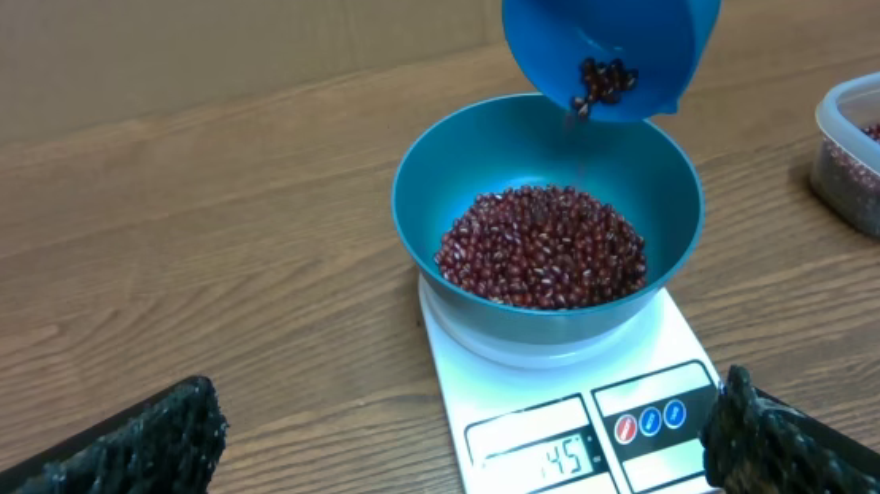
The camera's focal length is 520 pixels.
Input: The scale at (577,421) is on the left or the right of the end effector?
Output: right
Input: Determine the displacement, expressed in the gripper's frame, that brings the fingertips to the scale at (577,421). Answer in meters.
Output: right 0.056 m, down 0.146 m, forward 0.133 m
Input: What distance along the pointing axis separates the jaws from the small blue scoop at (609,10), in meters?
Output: about 0.160 m
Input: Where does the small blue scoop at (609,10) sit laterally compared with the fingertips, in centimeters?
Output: right 5.6 cm
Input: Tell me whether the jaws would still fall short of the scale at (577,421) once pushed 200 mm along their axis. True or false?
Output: false
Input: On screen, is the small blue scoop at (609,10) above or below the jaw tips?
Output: above
